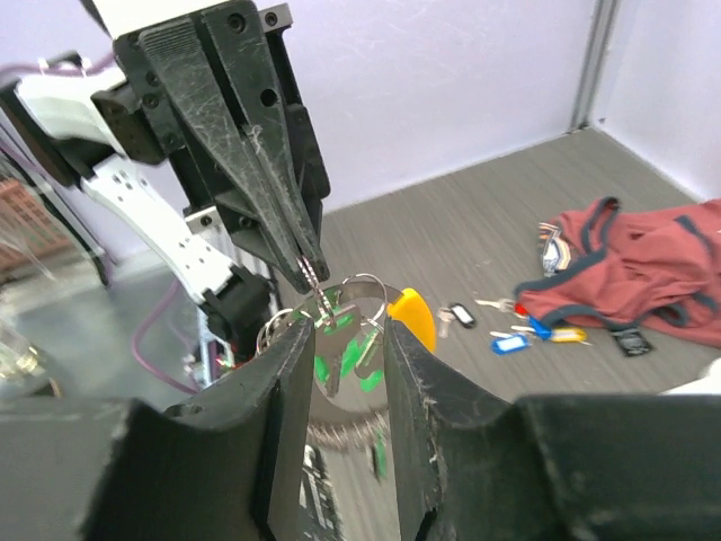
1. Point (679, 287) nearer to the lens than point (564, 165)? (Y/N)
Y
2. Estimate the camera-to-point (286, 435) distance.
I'd estimate 0.087 m.
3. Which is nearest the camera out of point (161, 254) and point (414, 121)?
I'd say point (161, 254).
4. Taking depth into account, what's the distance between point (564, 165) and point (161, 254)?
Best guess: 0.731 m.
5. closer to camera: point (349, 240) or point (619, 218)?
Should be point (619, 218).
